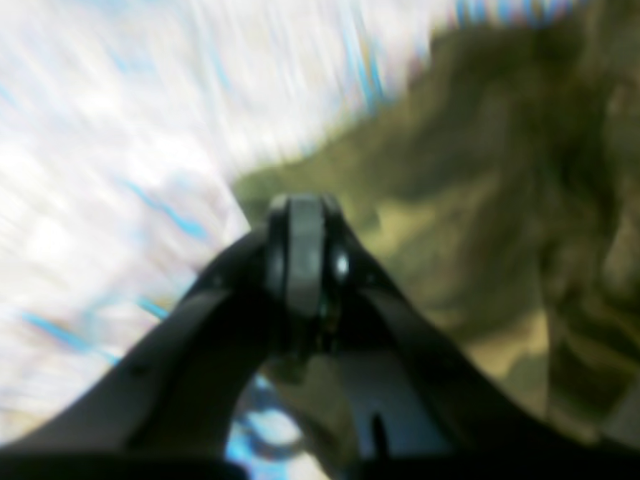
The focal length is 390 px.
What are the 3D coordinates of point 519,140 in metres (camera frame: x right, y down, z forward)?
(0.134, -0.067, 0.269)

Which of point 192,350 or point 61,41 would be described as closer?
point 192,350

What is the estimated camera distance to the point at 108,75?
0.25m

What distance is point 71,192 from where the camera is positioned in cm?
23.8

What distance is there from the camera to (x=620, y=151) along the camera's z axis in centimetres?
27.4

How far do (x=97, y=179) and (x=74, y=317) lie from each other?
0.09 metres

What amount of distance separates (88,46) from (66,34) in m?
0.02

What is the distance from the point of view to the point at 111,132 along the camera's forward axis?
0.813 feet

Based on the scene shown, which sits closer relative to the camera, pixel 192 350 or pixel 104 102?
pixel 192 350

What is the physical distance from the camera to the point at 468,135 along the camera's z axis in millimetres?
265

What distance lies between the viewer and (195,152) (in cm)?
25.3

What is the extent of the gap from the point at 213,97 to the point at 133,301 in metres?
0.14

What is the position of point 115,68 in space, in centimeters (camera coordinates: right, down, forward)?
(-13.6, -11.4, 25.4)

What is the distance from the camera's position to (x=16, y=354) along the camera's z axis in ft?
0.72

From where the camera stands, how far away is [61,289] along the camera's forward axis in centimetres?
22.5

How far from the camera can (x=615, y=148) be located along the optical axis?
27.5 centimetres

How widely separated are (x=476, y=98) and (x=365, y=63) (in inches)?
3.10

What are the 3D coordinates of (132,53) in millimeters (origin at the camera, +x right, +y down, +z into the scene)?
(-126, -125, 257)

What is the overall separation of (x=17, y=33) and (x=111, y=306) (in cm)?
19.4

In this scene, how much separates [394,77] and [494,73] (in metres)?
0.07

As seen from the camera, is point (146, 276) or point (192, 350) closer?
point (192, 350)
